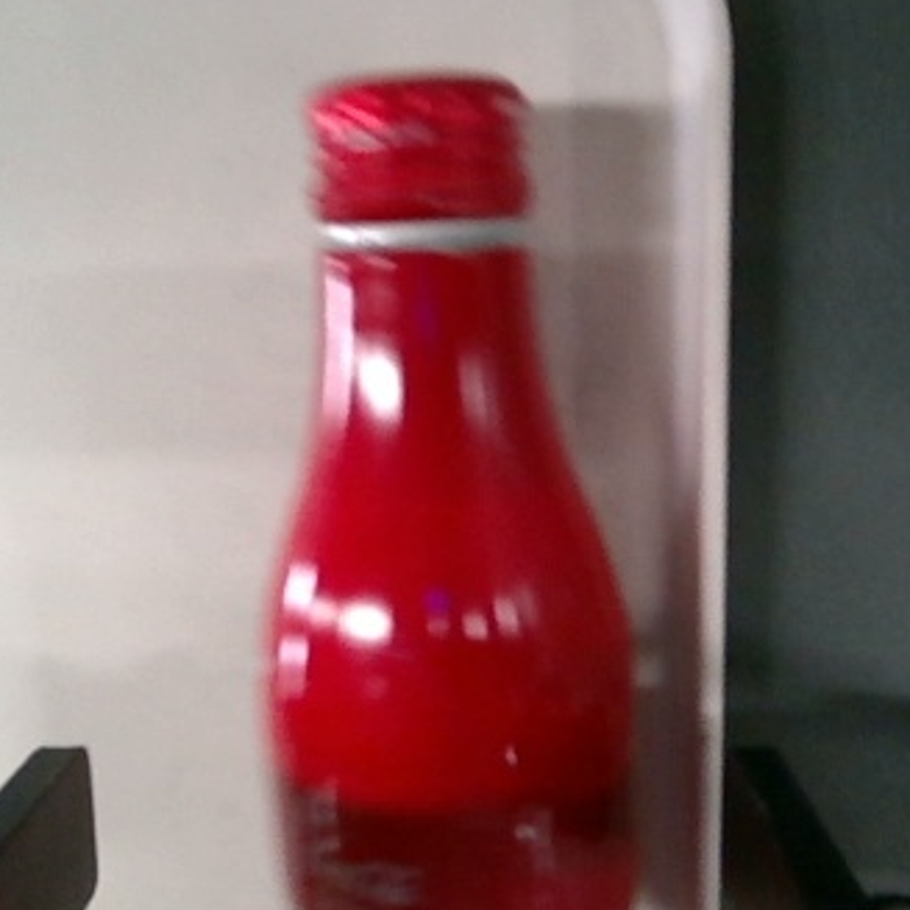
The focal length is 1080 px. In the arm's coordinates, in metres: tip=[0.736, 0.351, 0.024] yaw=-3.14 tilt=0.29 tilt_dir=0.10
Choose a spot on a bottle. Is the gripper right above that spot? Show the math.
Bottle: at (452, 649)
Where the gripper would land: (396, 767)
Gap right in the picture: about 0.012 m
Gap up in the picture: about 0.023 m
Picture right, in the arm's axes = (cos(yaw), sin(yaw)) = (cos(-3.14), sin(-3.14)) = (-1.000, -0.002)
Picture up, in the arm's axes = (-sin(yaw), cos(yaw)) = (0.002, -1.000)
Move = gap right * picture right + gap up * picture up = 0.012 * (-1.000, -0.002) + 0.023 * (0.002, -1.000) = (-0.012, -0.023) m
Goal = tip + move = (0.736, 0.351) + (-0.012, -0.023) = (0.724, 0.328) m
Distance to move = sqrt((-0.012)^2 + (-0.023)^2) = 0.026 m
Lined up (within 0.02 m)? 0.026 >= 0.02, so no
